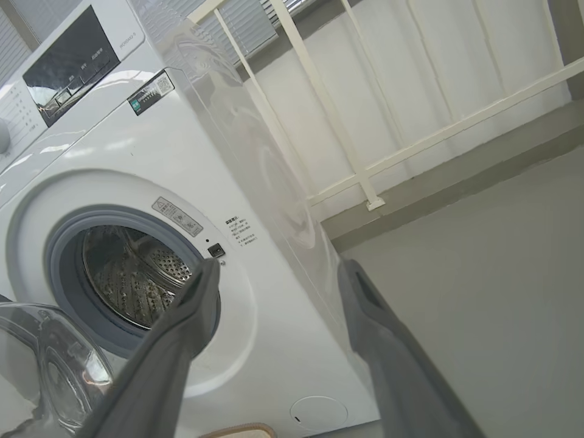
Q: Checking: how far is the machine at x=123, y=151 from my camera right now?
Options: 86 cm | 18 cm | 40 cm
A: 40 cm
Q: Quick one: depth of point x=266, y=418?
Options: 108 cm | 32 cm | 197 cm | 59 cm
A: 59 cm
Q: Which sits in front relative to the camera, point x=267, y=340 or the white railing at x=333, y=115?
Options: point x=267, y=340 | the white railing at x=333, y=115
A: point x=267, y=340
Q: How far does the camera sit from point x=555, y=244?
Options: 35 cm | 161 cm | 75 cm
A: 75 cm
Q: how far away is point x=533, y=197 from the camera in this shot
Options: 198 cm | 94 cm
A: 94 cm
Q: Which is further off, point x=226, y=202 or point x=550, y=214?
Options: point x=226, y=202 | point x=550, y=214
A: point x=550, y=214
